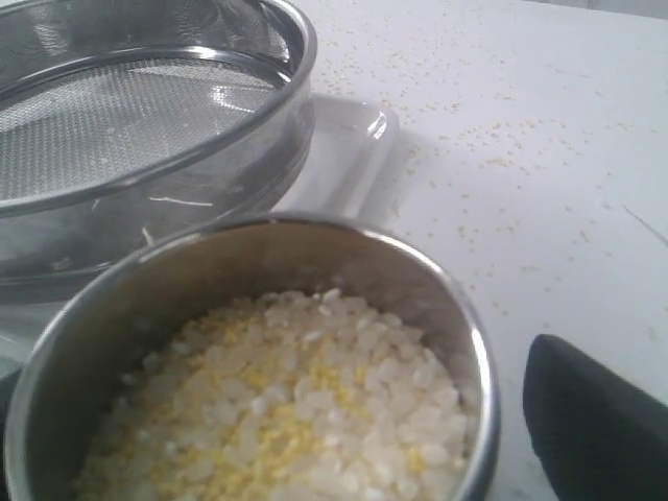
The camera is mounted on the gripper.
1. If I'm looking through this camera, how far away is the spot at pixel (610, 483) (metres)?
0.086 m
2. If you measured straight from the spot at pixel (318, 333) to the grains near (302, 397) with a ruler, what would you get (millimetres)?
15 mm
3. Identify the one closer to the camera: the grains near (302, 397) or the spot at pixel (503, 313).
the grains near (302, 397)
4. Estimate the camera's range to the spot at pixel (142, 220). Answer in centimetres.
17.7 cm
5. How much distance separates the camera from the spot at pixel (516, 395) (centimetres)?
15.7 cm
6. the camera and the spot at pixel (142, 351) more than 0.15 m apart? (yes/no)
no
